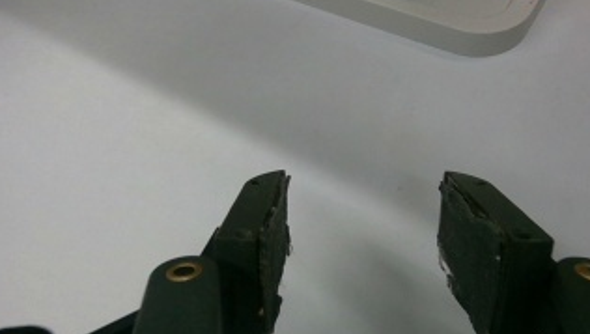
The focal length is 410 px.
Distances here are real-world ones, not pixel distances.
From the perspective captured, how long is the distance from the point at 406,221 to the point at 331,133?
4.5cm

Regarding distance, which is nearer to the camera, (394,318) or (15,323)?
(394,318)

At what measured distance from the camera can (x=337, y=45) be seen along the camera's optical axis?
6.98 inches

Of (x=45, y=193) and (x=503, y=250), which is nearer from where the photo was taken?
(x=503, y=250)

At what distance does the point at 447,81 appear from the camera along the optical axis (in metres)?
0.156

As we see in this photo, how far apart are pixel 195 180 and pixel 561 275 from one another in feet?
0.405

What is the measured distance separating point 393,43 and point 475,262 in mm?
120

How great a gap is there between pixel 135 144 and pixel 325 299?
10.0 centimetres

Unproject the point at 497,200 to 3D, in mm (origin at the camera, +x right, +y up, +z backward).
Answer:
(40, -7, -78)

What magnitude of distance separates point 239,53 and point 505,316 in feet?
0.506

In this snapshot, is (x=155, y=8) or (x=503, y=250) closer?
(x=503, y=250)

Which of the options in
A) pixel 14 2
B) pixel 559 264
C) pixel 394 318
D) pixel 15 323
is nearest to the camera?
pixel 559 264

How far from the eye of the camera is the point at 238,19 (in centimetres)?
19.9

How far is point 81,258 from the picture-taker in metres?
0.147

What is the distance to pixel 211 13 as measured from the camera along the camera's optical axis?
205 millimetres

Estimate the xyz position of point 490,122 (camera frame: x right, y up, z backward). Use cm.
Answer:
(7.1, 1.6, -14.3)

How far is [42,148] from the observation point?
7.03 inches

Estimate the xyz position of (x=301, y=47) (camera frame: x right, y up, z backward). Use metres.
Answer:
(0.003, 0.053, -0.181)

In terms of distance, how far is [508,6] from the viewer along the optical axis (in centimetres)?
15.5

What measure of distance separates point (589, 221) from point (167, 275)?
12.3 cm

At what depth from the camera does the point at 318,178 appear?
14.5 centimetres

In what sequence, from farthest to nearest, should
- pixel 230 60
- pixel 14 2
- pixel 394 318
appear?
pixel 14 2 > pixel 230 60 > pixel 394 318

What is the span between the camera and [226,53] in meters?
0.188
